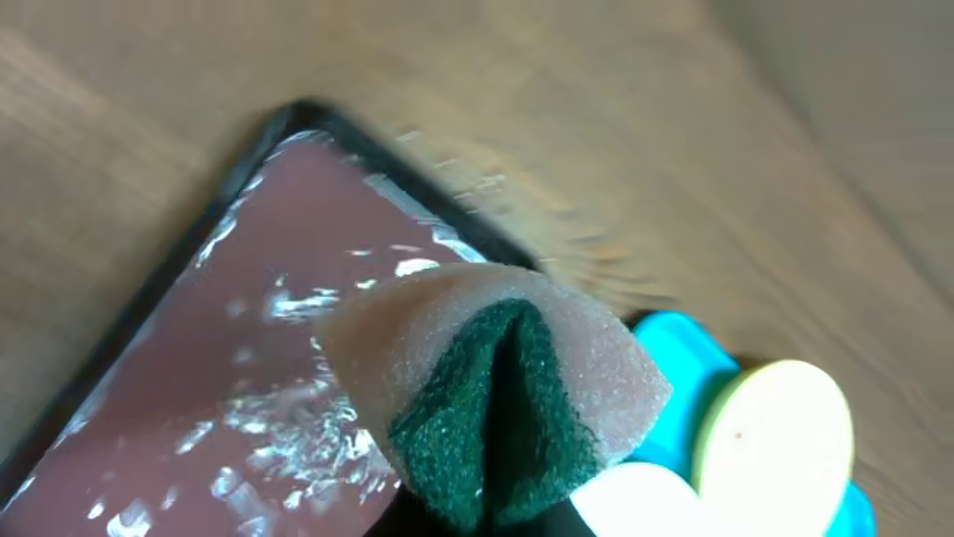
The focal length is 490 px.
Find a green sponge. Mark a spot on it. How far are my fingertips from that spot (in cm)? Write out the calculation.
Where the fingertips would meet: at (474, 441), depth: about 9.5 cm
Green sponge: at (492, 440), depth: about 7.0 cm
Ahead = object depth - fingertip depth = 7.0 - 9.5 = -2.5 cm
Right of the fingertips: about 0.3 cm
Down from the fingertips: about -0.9 cm
Straight-line distance = sqrt(ahead^2 + right^2 + down^2) = sqrt((-2.5)^2 + 0.3^2 + (-0.9)^2) = 2.7 cm
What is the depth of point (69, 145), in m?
0.233
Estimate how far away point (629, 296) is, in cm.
38.8
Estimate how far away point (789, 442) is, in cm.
45.2
